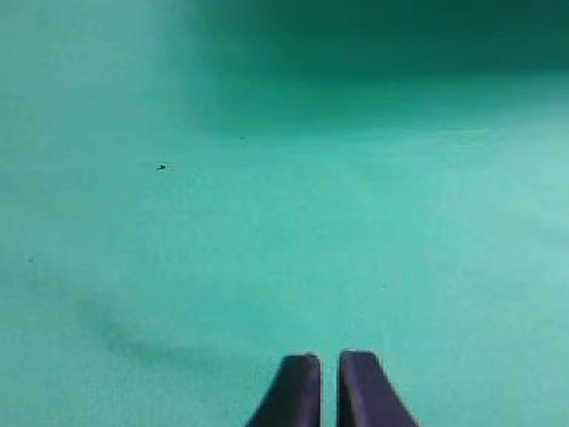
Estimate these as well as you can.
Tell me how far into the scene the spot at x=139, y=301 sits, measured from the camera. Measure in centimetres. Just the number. 30.9
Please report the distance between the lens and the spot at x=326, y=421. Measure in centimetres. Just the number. 10.4
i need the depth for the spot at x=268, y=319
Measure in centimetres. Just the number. 29.9
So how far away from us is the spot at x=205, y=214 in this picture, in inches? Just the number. 13.9
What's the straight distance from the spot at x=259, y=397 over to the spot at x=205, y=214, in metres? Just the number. 0.111
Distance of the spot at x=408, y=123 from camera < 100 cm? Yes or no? yes
